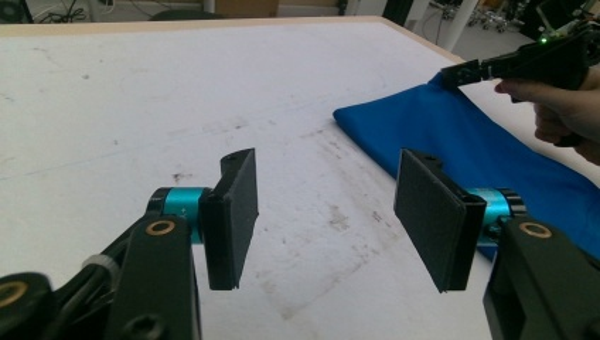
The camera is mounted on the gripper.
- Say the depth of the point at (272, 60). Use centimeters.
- That's 38.4 centimeters.
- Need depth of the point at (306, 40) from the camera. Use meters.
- Roughly 0.454 meters from the viewpoint.
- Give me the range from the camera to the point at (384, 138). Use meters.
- Roughly 0.294 meters.
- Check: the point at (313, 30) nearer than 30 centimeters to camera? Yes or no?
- No
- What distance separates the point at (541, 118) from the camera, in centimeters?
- 32.8 centimeters or so.
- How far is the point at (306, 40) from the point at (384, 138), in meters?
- They're about 0.238 meters apart.
